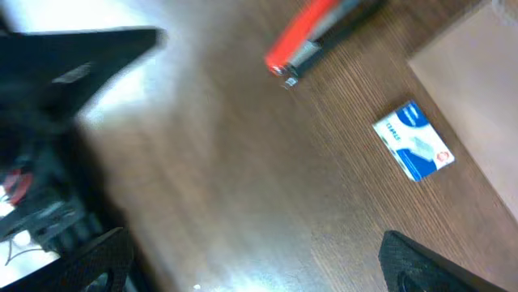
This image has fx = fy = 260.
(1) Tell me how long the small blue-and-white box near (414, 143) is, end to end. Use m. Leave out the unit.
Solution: 0.053
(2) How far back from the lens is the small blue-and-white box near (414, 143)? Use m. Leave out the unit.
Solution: 0.193
